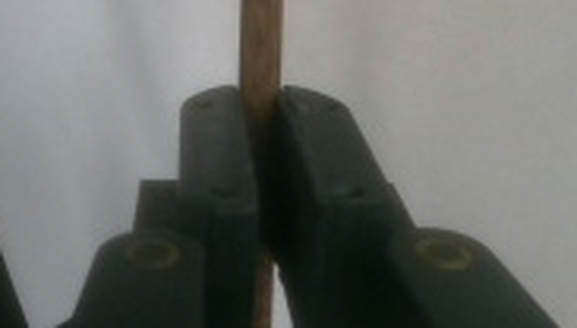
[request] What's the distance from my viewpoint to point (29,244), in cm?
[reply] 15.3
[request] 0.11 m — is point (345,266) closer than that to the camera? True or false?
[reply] true
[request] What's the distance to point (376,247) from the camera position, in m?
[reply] 0.074
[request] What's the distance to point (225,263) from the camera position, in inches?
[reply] 2.8
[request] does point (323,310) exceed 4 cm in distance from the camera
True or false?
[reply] true
